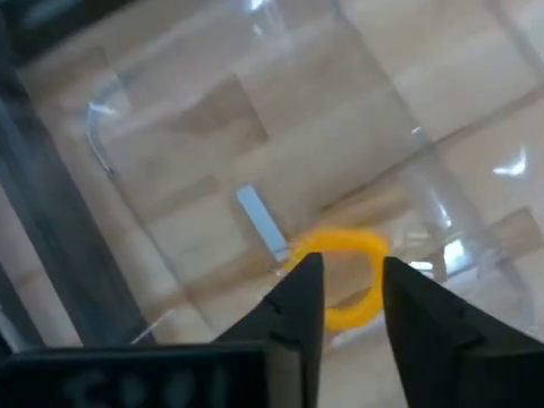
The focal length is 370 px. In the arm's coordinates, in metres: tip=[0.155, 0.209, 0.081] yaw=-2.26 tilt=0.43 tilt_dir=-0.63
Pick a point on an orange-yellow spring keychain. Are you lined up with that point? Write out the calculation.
Orange-yellow spring keychain: at (349, 297)
Where the gripper would land: (349, 258)
Gap right in the picture ≈ 0.000 m
Gap up in the picture ≈ -0.020 m
Picture right, in the arm's axes = (cos(yaw), sin(yaw)) = (cos(-2.26), sin(-2.26)) = (-0.636, -0.772)
Picture up, in the arm's axes = (-sin(yaw), cos(yaw)) = (0.772, -0.636)
Move = gap right × picture right + gap up × picture up = 0.000 × (-0.636, -0.772) + (-0.020) × (0.772, -0.636) = (-0.015, 0.013) m
Target = tip + move = (0.155, 0.209) + (-0.015, 0.013) = (0.140, 0.222) m
Length of the move = √((-0.015)² + 0.013²) = 0.01985 m
Lined up (within 0.02 m)? 0.01985 < 0.02, so yes
